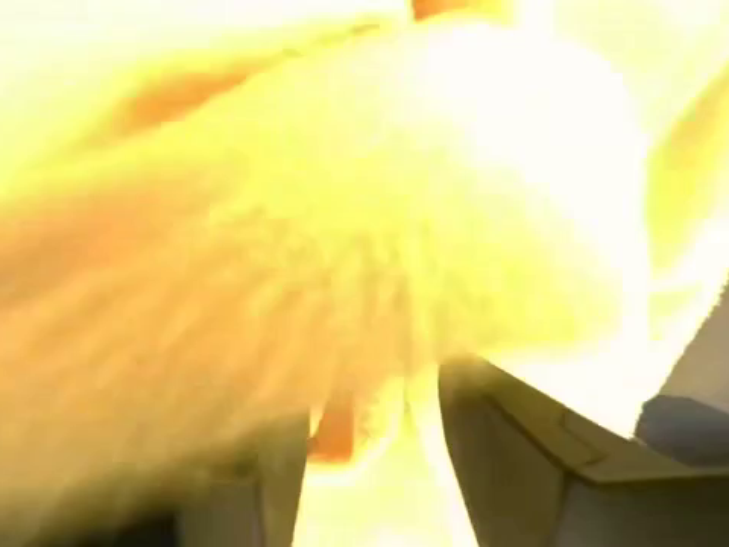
How far is pixel (192, 227) from me, looking through this camera, in centimetres? Answer in JSON.
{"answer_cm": 8.4}
Compute the depth of pixel (711, 148) in camera coordinates. (in centimetres) Answer in JSON.
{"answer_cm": 14.0}
Is pixel (612, 450) nearer the camera than pixel (618, 192), or is it the reverse? Answer in JSON.
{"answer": "pixel (612, 450)"}
What's the extra depth of pixel (603, 297) beyond pixel (113, 208), in centimetres? Answer in JSON.
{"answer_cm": 3.8}
What's the camera depth reading for pixel (325, 75), in centimetres? Answer in JSON.
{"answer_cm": 8.9}
Estimate the distance that separates pixel (192, 227) and pixel (325, 75). (in centimetres) Answer in JSON.
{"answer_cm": 3.6}
